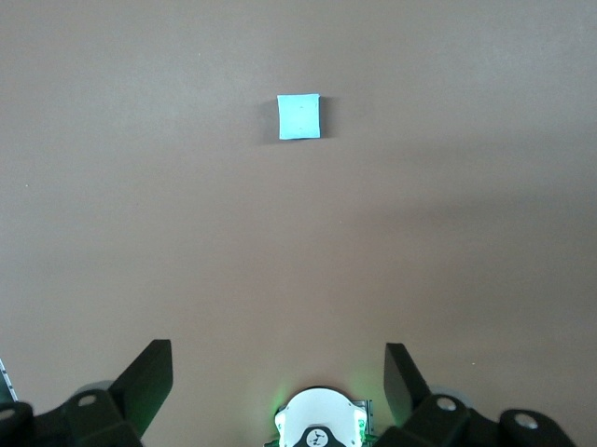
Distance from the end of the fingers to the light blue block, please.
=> about 16.4 inches
